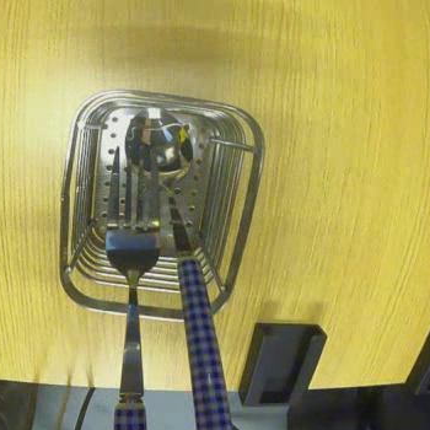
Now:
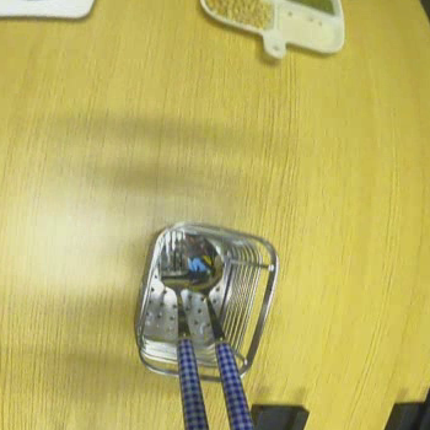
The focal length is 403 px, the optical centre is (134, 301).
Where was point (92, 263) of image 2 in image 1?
[31, 164]
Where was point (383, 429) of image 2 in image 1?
[418, 356]
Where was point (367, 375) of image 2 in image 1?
[402, 287]
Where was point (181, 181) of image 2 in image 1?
[134, 45]
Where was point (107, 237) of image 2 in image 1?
[45, 132]
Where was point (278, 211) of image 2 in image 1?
[276, 82]
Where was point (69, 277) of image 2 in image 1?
[8, 181]
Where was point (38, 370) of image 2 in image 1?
out of view
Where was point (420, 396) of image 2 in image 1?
out of view
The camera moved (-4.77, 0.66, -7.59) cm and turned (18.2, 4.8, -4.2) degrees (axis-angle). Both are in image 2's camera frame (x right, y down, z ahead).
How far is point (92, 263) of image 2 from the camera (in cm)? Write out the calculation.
Match in image 1: (31, 164)
Lens distortion: too large to triangulate
Depth by eye ≈ 33.5 cm
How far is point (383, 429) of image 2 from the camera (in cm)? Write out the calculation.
Match in image 1: (418, 356)
Lens distortion: too large to triangulate
Depth by eye ≈ 37.0 cm
